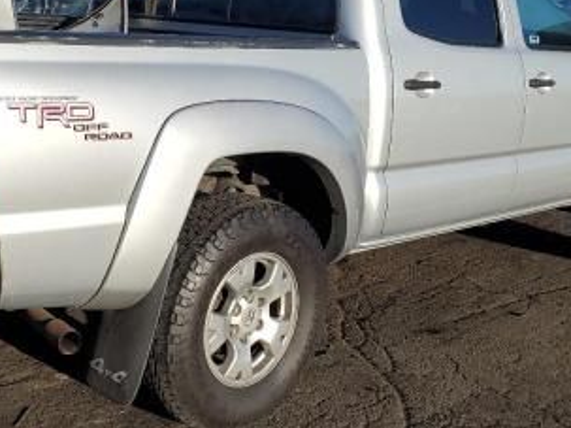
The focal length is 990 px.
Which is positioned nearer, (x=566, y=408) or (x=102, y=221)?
(x=102, y=221)

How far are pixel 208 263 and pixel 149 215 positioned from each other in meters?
0.34

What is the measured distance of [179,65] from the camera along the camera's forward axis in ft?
10.3

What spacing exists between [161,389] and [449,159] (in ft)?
5.82

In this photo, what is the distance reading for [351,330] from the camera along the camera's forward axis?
4.76m

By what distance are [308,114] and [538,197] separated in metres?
2.01

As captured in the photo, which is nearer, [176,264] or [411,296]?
[176,264]

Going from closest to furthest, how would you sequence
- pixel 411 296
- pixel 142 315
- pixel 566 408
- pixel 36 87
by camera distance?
1. pixel 36 87
2. pixel 142 315
3. pixel 566 408
4. pixel 411 296

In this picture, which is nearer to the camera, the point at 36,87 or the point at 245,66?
the point at 36,87

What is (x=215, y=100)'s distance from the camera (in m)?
3.24

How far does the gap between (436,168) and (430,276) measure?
145cm

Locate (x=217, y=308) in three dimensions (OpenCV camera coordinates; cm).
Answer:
(-24, 34, 353)

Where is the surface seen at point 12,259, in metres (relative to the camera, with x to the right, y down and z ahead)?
(-0.79, 0.13, 2.80)

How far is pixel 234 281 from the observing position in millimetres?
3529

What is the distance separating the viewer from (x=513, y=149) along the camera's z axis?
4.86 m

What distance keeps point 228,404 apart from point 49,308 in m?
0.76

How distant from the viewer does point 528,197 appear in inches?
200

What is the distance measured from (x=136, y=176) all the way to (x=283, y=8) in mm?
1503

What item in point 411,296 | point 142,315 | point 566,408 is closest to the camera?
point 142,315

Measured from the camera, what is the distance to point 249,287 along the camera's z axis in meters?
3.60

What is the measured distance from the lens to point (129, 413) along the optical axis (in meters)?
3.72

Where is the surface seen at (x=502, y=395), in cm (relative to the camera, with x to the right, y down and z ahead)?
(89, 74, 418)

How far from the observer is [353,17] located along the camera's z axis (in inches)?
155
